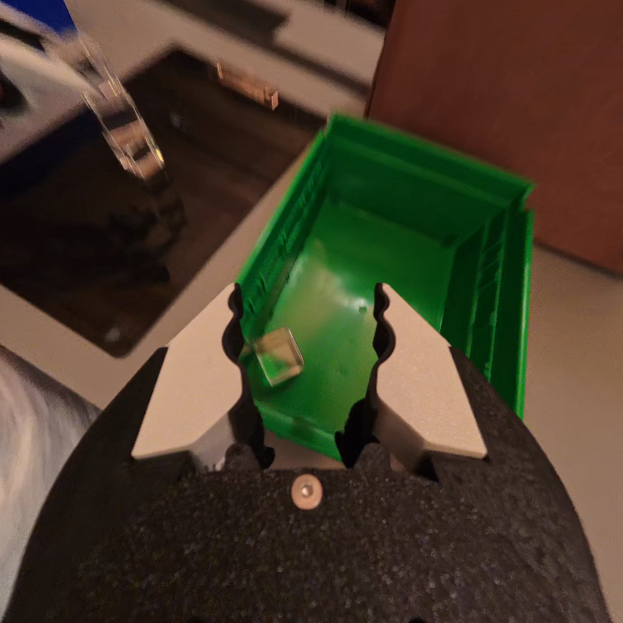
Tell me if the spot at pixel (368, 163) is farther away than the spot at pixel (189, 63). Write 1 for yes and 0 for no.
Answer:
0
Tell me if the spot at pixel (7, 252) is farther away than the spot at pixel (256, 281). Write 1 for yes and 0 for no.
Answer:
1
what is distance of the spot at pixel (436, 71) to the camera
Answer:
24.3 cm
Tell me how far into the scene the spot at pixel (201, 292) sits, measured from the camera.
Answer:
28.9 cm
What distance separates the spot at pixel (256, 281) from the spot at pixel (299, 213)?
Answer:
9.3 cm
Determine the distance from the spot at pixel (368, 163) to the spot at pixel (201, 292).
Answer:
23.2 cm
What distance separates the spot at pixel (299, 213) from the camera?
Answer:
26.2 cm
